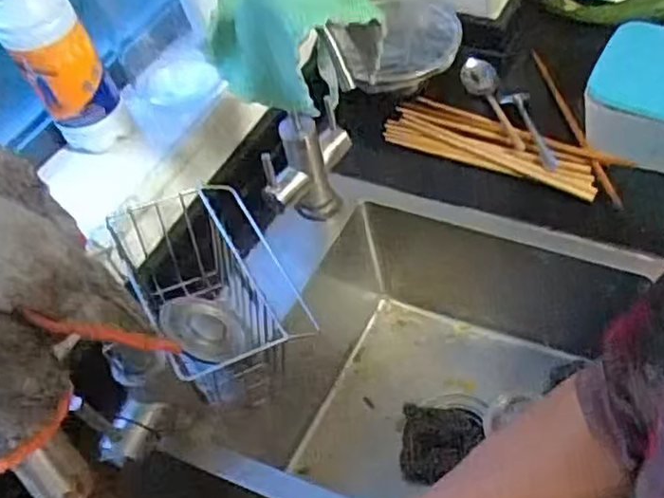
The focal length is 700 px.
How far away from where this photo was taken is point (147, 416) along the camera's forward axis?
58.9 cm

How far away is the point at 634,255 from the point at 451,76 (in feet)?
1.053

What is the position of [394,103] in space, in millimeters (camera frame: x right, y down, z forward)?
(76, -170, 838)

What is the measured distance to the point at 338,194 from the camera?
0.766m

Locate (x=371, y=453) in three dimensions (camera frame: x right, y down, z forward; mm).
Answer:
(45, 232, 776)

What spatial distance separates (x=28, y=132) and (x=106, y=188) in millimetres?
86

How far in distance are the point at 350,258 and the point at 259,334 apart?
257mm

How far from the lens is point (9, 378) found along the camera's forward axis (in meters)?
0.293

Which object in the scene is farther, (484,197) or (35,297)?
(484,197)

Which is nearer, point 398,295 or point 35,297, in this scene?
point 35,297

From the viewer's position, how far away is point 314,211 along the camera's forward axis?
29.91 inches

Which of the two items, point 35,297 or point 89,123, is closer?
point 35,297

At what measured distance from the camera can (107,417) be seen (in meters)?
0.566

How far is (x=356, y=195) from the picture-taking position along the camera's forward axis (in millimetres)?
768

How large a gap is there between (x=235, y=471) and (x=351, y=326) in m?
0.320

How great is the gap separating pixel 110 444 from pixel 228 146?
1.068 feet

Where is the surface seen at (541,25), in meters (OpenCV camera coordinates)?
(0.264, -0.280, 0.873)

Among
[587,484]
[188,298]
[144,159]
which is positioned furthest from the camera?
[144,159]

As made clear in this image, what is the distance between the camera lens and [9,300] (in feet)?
0.986

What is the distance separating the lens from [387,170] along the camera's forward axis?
77.9cm

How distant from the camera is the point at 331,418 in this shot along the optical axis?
79.5 centimetres

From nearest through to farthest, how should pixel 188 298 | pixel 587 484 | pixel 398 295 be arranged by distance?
pixel 587 484, pixel 188 298, pixel 398 295

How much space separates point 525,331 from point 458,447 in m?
0.163
